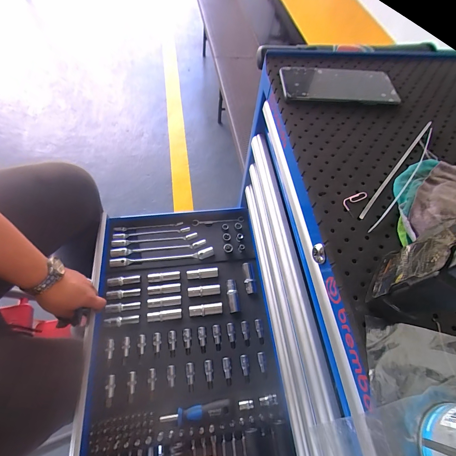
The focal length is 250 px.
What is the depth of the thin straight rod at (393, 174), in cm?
29.3
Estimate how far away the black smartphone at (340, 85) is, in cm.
35.4
